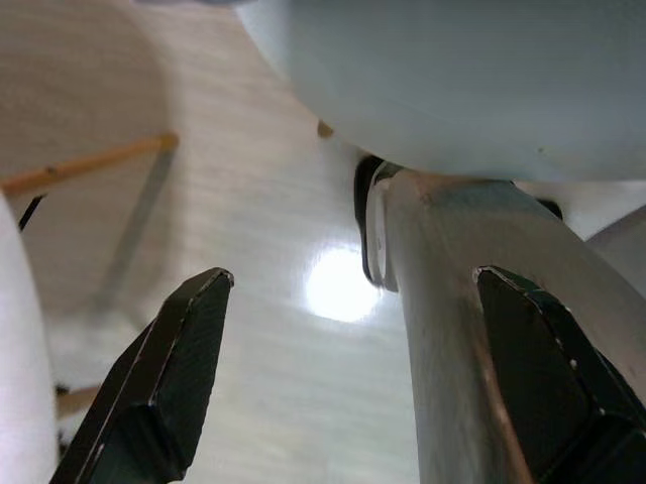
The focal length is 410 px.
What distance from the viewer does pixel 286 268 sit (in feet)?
2.06

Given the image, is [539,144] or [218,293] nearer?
[218,293]

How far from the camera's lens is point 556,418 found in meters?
0.07

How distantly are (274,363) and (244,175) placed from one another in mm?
301

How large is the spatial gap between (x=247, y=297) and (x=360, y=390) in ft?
0.78

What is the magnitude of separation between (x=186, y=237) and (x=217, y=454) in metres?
0.38

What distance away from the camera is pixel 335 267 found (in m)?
0.62

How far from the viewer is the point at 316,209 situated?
1.989ft

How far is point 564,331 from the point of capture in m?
0.08

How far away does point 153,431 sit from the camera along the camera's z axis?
0.07 meters

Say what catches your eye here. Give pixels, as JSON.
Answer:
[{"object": "silver arm link", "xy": [454, 303]}]

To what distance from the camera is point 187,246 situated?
0.63m

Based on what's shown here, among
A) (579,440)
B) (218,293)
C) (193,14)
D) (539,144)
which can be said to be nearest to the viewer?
(579,440)

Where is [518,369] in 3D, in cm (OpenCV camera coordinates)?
(4.1, 2.8, 8.8)

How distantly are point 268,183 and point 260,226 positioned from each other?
0.216 feet

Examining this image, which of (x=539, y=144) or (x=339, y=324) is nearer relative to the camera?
(x=539, y=144)

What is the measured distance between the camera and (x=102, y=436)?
62 millimetres

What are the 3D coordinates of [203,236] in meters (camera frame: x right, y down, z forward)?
(-0.187, -0.007, 0.625)
